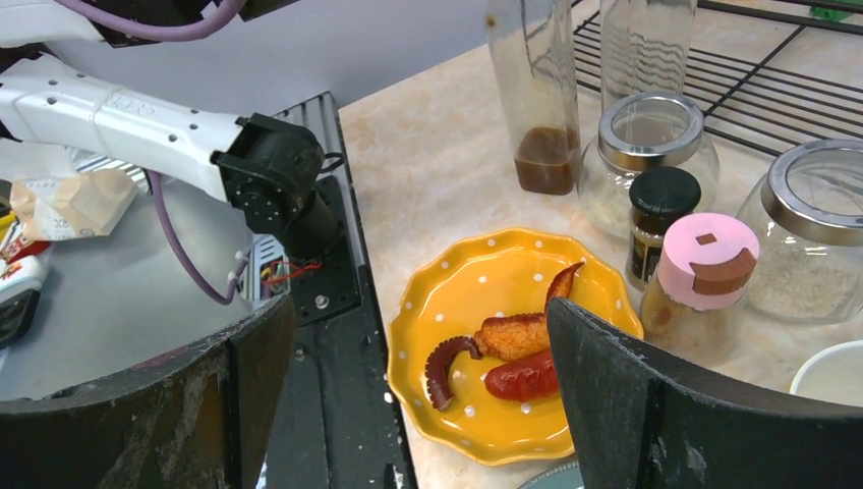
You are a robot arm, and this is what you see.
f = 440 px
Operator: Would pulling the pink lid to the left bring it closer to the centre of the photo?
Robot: yes
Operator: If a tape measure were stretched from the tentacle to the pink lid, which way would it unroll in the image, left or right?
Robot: right
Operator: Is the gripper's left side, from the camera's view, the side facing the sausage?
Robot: no
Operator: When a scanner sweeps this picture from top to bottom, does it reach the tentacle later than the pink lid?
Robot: yes
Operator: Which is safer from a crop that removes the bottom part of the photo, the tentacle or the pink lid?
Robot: the pink lid
